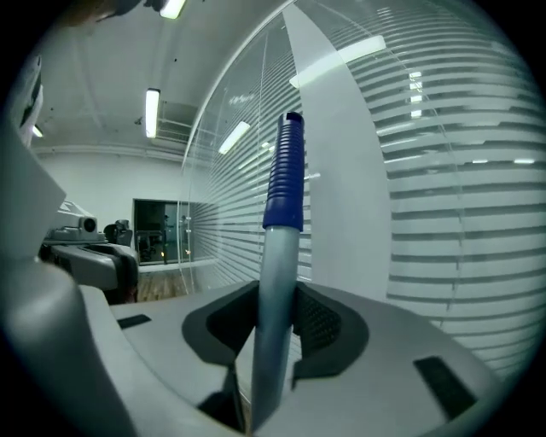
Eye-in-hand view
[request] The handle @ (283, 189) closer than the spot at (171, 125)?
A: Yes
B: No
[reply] A
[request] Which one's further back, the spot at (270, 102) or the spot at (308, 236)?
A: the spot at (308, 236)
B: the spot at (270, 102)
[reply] B
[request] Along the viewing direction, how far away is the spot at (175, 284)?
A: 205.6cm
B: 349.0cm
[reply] A
